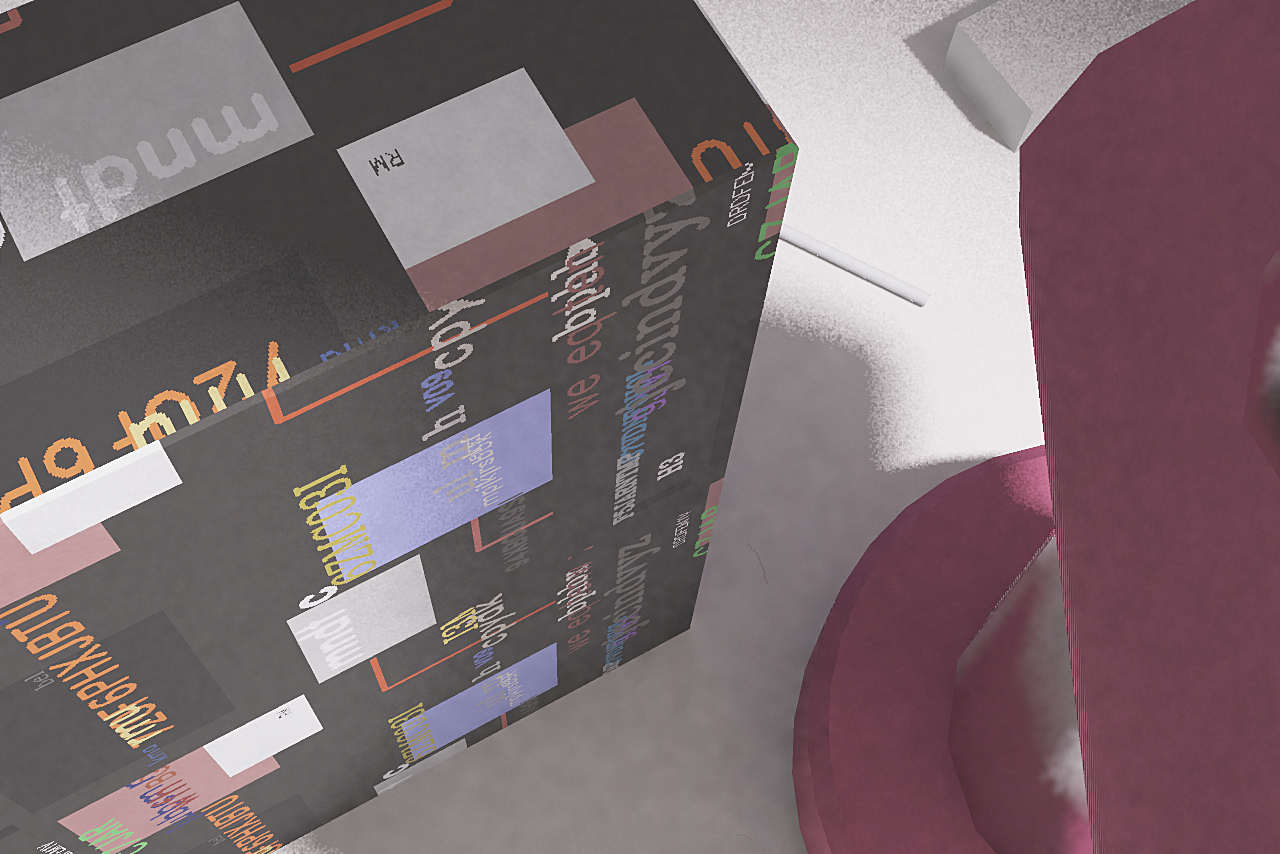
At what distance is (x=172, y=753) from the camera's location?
28.6cm

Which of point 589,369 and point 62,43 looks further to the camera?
point 589,369

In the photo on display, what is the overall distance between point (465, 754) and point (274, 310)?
0.211 m

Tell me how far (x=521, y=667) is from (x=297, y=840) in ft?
0.238

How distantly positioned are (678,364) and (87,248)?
89mm

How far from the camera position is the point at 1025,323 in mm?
440

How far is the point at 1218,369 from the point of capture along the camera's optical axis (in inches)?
8.14

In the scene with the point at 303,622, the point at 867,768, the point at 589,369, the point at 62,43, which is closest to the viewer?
the point at 62,43

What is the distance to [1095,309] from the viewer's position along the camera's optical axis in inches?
9.01

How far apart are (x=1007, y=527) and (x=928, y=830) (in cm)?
7.0

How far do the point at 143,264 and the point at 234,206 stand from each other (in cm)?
1.3

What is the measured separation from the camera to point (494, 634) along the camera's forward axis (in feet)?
1.063

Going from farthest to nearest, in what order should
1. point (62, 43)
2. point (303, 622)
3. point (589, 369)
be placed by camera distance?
point (303, 622), point (589, 369), point (62, 43)

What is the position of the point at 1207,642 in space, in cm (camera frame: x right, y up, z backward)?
(6.6, -2.5, -19.9)

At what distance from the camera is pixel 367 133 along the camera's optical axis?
0.209 m

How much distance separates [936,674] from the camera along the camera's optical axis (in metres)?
0.367

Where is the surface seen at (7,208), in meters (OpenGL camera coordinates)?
(-0.075, 0.026, -0.203)

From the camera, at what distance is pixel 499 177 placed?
208mm

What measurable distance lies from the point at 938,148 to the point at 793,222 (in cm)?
4.7

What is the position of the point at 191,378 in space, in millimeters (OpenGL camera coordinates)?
(-51, 6, -196)

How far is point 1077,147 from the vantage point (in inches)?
9.35

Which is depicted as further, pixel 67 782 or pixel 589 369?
pixel 67 782

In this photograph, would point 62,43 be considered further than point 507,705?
No
